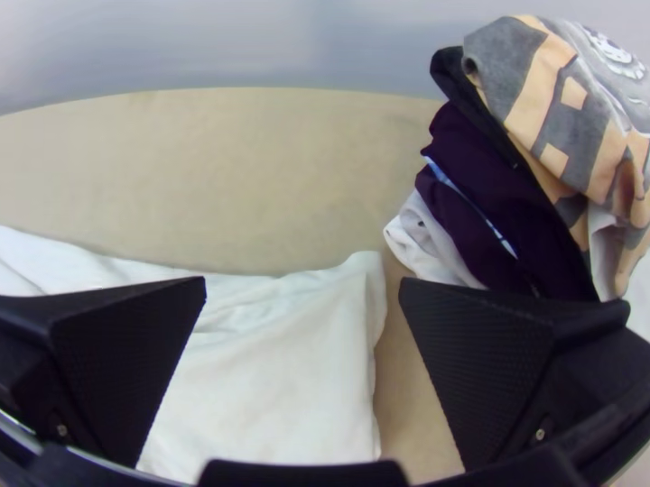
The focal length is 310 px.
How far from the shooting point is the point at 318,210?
0.26 m

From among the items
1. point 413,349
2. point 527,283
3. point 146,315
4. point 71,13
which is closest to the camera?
point 146,315

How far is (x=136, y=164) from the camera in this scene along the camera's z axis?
26.4 centimetres

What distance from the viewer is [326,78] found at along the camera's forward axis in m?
0.43

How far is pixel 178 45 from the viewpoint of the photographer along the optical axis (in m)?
0.36

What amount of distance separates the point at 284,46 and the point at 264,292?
35.7 centimetres

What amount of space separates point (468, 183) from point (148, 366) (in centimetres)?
16.9

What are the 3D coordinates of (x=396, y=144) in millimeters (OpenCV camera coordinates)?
(72, -95, 288)

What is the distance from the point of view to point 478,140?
148 mm

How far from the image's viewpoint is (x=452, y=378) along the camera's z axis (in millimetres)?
77

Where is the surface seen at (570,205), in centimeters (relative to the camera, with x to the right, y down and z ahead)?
(12.4, -1.4, 11.9)

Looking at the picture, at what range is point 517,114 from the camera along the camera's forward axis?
0.11 metres

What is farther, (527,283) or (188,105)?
(188,105)

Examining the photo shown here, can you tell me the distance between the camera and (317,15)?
0.33 m

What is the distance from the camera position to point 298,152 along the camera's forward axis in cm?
27.8

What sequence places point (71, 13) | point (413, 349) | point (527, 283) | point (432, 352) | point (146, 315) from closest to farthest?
point (146, 315)
point (432, 352)
point (527, 283)
point (413, 349)
point (71, 13)

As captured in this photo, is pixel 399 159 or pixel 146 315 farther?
pixel 399 159

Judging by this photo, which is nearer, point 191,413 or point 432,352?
point 432,352

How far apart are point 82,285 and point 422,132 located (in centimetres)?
35.1

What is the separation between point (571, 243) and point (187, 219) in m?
0.28

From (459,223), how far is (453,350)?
12.5cm

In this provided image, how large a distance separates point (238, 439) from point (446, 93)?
0.857ft

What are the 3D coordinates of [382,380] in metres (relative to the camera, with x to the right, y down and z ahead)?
(0.043, 0.101, 0.210)
